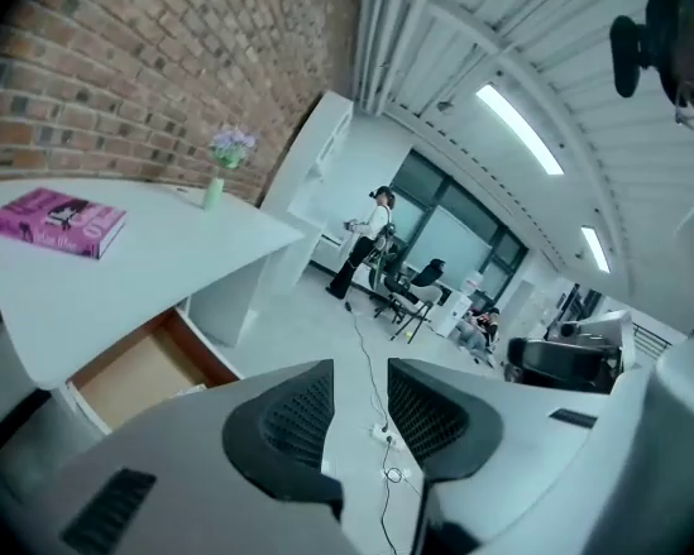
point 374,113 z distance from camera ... 242.0 cm
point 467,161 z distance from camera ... 271.0 cm
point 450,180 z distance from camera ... 317.8 cm
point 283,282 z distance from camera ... 204.6 cm
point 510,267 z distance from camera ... 366.5 cm
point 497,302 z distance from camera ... 380.2 cm
